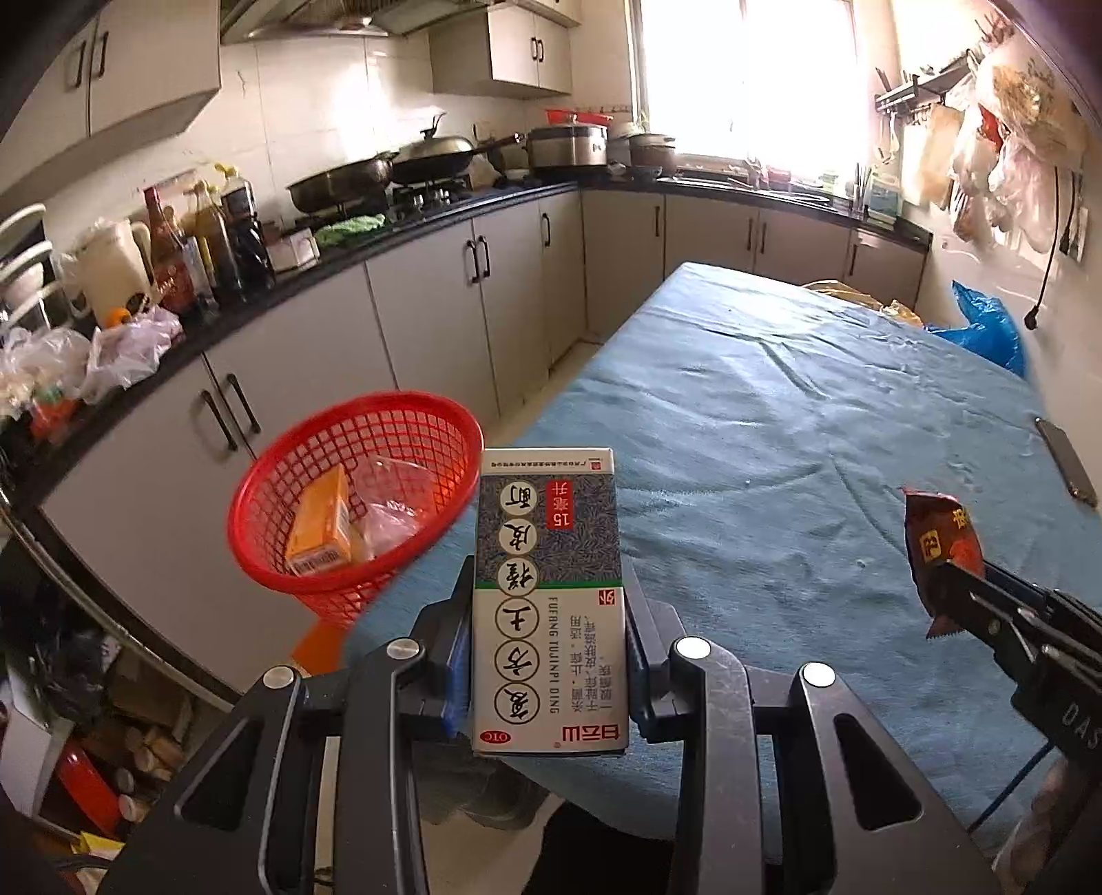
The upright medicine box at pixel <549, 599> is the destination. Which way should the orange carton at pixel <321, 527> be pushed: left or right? right
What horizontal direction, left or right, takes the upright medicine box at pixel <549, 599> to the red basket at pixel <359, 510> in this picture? left
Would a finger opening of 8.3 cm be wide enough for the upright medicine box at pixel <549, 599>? yes
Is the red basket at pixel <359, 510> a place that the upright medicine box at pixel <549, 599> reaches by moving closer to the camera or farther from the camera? farther
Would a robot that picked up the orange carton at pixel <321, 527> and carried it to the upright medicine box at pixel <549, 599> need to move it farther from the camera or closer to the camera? closer
